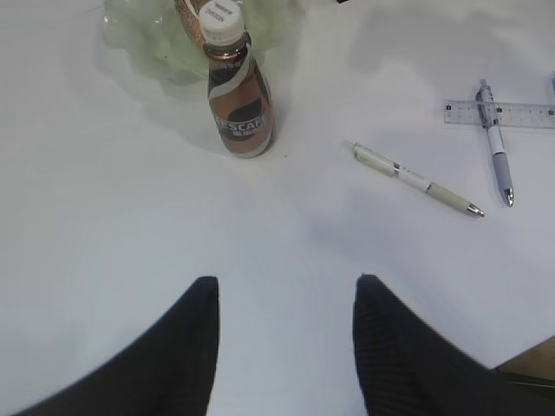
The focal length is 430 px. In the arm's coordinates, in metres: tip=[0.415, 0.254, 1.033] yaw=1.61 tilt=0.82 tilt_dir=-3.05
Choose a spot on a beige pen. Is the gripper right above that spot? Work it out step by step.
Beige pen: at (375, 160)
Going straight down, the gripper lands at: (299, 370)
Gap right in the picture ≈ 0.078 m
Gap up in the picture ≈ 0.192 m
Picture right, in the arm's axes = (cos(yaw), sin(yaw)) = (cos(1.61), sin(1.61)) = (-0.039, 0.999)
Picture up, in the arm's axes = (-sin(yaw), cos(yaw)) = (-0.999, -0.039)
Move = gap right × picture right + gap up × picture up = 0.078 × (-0.039, 0.999) + 0.192 × (-0.999, -0.039) = (-0.195, 0.070) m
Target = tip + move = (0.415, 0.254) + (-0.195, 0.070) = (0.220, 0.324) m
Distance to move = √((-0.195)² + 0.070²) = 0.207 m
Lined up (within 0.02 m)? 0.207 ≥ 0.02, so no
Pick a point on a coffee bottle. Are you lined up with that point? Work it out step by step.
Coffee bottle: at (239, 99)
Going straight down, the gripper lands at: (299, 370)
Gap right in the picture ≈ -0.047 m
Gap up in the picture ≈ 0.206 m
Picture right, in the arm's axes = (cos(yaw), sin(yaw)) = (cos(1.61), sin(1.61)) = (-0.039, 0.999)
Picture up, in the arm's axes = (-sin(yaw), cos(yaw)) = (-0.999, -0.039)
Move = gap right × picture right + gap up × picture up = -0.047 × (-0.039, 0.999) + 0.206 × (-0.999, -0.039) = (-0.204, -0.055) m
Target = tip + move = (0.415, 0.254) + (-0.204, -0.055) = (0.211, 0.199) m
Distance to move = √((-0.204)² + (-0.055)²) = 0.211 m
Lined up (within 0.02 m)? 0.211 ≥ 0.02, so no
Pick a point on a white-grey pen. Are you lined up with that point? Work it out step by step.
White-grey pen: at (488, 113)
Going straight down, the gripper lands at: (299, 370)
Gap right in the picture ≈ 0.196 m
Gap up in the picture ≈ 0.244 m
Picture right, in the arm's axes = (cos(yaw), sin(yaw)) = (cos(1.61), sin(1.61)) = (-0.039, 0.999)
Picture up, in the arm's axes = (-sin(yaw), cos(yaw)) = (-0.999, -0.039)
Move = gap right × picture right + gap up × picture up = 0.196 × (-0.039, 0.999) + 0.244 × (-0.999, -0.039) = (-0.251, 0.186) m
Target = tip + move = (0.415, 0.254) + (-0.251, 0.186) = (0.164, 0.440) m
Distance to move = √((-0.251)² + 0.186²) = 0.312 m
Lined up (within 0.02 m)? 0.312 ≥ 0.02, so no
